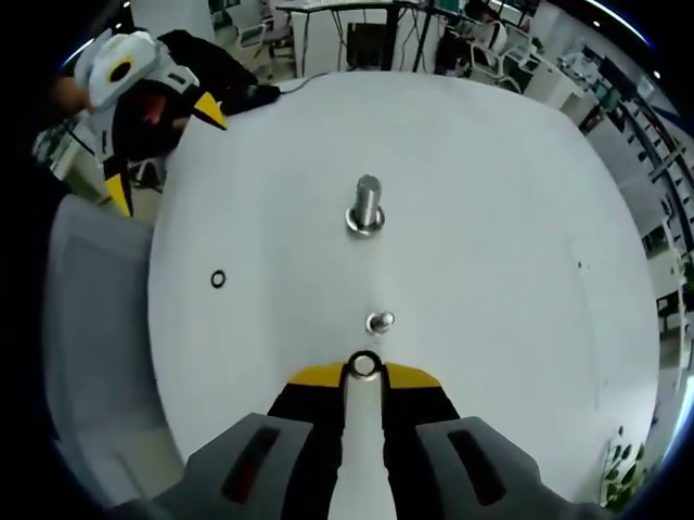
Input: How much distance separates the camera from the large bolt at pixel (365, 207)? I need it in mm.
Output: 181 millimeters
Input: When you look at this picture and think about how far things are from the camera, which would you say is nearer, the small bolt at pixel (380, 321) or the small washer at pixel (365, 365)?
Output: The small washer
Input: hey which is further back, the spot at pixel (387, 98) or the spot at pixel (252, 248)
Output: The spot at pixel (387, 98)
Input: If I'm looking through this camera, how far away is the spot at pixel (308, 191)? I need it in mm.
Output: 238 millimeters
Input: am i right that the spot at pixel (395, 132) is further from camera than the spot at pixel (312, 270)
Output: Yes
